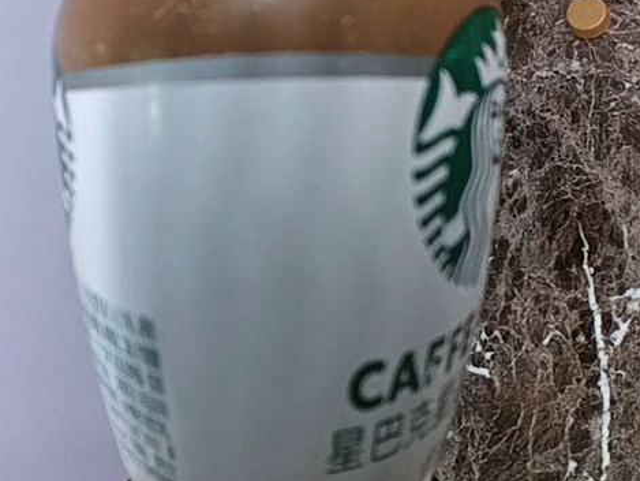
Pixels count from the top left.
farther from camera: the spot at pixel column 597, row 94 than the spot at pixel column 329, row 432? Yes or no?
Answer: yes
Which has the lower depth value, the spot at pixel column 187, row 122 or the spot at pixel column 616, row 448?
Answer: Weighing the spot at pixel column 187, row 122 against the spot at pixel column 616, row 448 for camera distance, the nearer is the spot at pixel column 187, row 122.
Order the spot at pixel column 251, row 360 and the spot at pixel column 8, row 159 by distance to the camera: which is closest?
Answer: Depth-wise, of the spot at pixel column 251, row 360 and the spot at pixel column 8, row 159, the nearer is the spot at pixel column 251, row 360.
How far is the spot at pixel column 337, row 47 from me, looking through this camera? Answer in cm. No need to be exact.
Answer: The estimated depth of the spot at pixel column 337, row 47 from the camera is 4 cm.
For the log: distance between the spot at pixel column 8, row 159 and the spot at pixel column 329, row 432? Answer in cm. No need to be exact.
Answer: Going straight from the spot at pixel column 8, row 159 to the spot at pixel column 329, row 432 covers 56 cm.
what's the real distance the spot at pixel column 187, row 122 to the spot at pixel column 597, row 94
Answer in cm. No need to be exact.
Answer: Measured point to point, the spot at pixel column 187, row 122 and the spot at pixel column 597, row 94 are 38 cm apart.
